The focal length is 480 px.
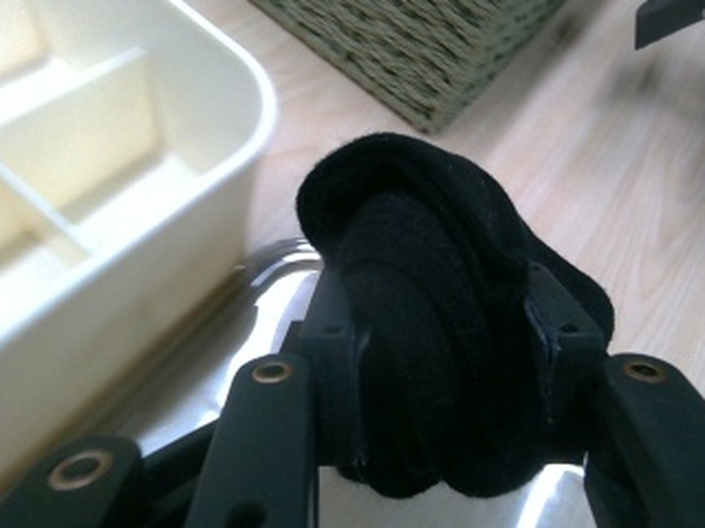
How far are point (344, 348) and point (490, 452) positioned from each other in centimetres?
2.9

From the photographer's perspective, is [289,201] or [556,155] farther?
[556,155]

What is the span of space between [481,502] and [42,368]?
0.468 ft

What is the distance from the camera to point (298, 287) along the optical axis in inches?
7.41

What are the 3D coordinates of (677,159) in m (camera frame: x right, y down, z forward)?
(0.199, -0.064, 0.277)

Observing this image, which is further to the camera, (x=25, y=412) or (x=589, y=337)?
(x=25, y=412)

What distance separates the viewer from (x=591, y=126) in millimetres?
271

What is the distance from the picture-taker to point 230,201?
0.132 metres

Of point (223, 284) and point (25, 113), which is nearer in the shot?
point (25, 113)

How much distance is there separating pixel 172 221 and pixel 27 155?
2.98 inches

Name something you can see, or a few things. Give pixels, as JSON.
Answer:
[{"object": "rolled black sock", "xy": [437, 320]}]

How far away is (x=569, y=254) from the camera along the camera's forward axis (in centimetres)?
22.7

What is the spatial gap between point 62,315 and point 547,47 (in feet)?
0.995

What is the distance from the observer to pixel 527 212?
0.761ft

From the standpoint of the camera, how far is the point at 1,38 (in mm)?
189

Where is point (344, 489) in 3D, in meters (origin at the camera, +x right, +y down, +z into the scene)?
(-0.002, 0.076, 0.161)

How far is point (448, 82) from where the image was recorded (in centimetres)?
20.9

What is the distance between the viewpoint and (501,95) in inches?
10.41
